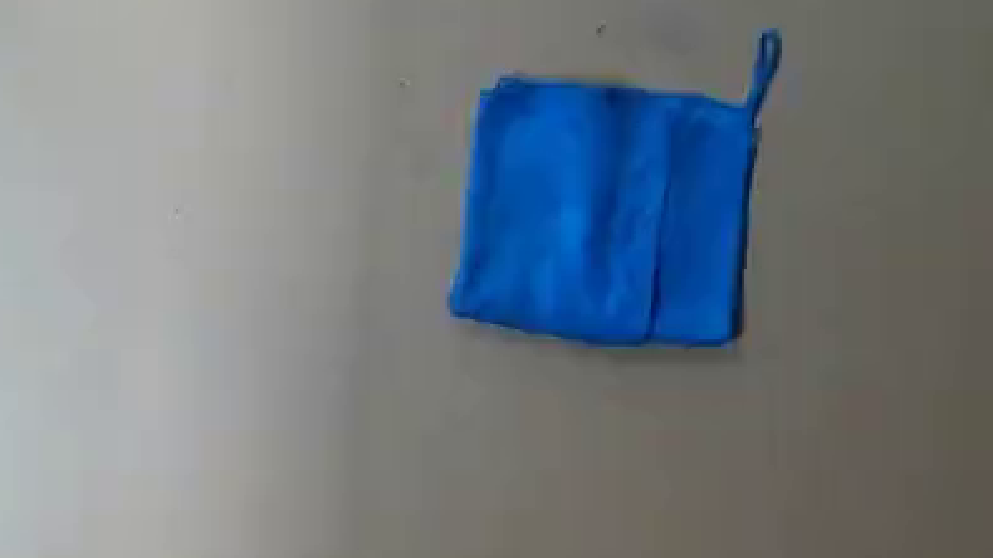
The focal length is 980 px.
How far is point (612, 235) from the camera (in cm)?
58.7
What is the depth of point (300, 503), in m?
0.618
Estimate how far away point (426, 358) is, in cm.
60.5
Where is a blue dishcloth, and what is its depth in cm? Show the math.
Location: (604, 217)
Edge pixels: (473, 156), (747, 196)
Span in pixels = √((747 − 473)² + (196 − 156)²) = 277 px
True span ≈ 16.6 cm
Depth = focal length × true span ÷ span in pixels = 980 × 16.6 ÷ 277 = 58.7 cm
